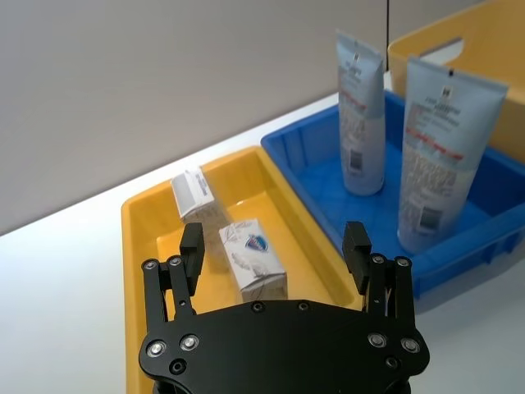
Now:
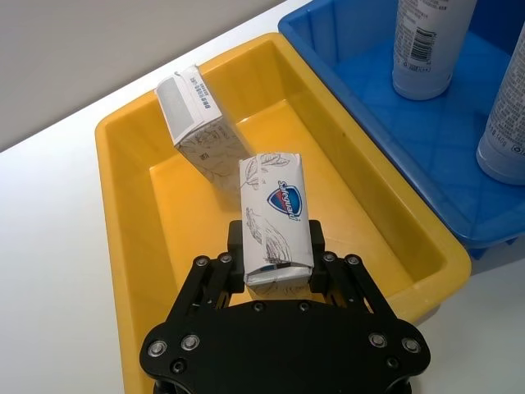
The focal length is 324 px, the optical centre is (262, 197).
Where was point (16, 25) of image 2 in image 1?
[74, 131]
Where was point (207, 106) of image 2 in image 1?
[205, 193]
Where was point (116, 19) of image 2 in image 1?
[145, 129]
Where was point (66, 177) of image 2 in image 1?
[87, 244]
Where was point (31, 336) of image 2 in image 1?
[41, 372]
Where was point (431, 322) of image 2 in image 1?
hidden
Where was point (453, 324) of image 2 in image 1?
hidden
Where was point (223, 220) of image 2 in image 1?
[210, 280]
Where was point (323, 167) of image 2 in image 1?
[289, 242]
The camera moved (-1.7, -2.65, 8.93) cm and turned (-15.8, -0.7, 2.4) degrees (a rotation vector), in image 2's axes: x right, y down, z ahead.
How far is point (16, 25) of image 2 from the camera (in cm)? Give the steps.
Match in image 1: (74, 131)
Lens distortion: small
Corrected for the turn = (74, 131) rotated by (15.8, 0.7, -2.4) degrees = (56, 40)
Shift in x = 56 − 16 = 40 px
Pixels from centre = 56 − 262 = -206 px
Depth = (focal length × move right − pixels from centre × move ahead) / shift = (324 × (-1.7) − (-206) × 8.93) / 40 = (-550.8 − (-1839.58)) / 40 = 1288.78 / 40 = 32.2 cm
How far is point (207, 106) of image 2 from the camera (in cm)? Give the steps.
Match in image 1: (205, 193)
Lens distortion: small
Corrected for the turn = (205, 193) rotated by (15.8, 0.7, -2.4) degrees = (205, 104)
Shift in x = 205 − 207 = -2 px, too small to triangulate
Depth by eye ≈ 16.0 cm
